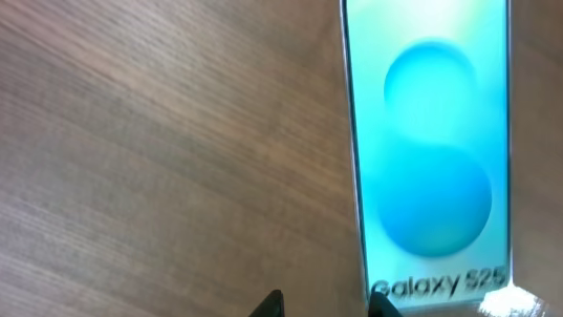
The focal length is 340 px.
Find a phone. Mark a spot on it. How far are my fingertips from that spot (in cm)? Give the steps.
Where the fingertips would meet: at (328, 310), depth ~ 9.5 cm
Phone: at (428, 46), depth ~ 14.1 cm
Forward = object depth - fingertip depth = 14.1 - 9.5 = 4.6 cm
Right of the fingertips ~ 4.1 cm
Down from the fingertips ~ -9.3 cm
Distance = sqrt(forward**2 + right**2 + down**2) = sqrt(4.6**2 + 4.1**2 + (-9.3)**2) = 11.2 cm
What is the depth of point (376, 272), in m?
0.156
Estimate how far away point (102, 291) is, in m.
0.155
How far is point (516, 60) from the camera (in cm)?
15.3
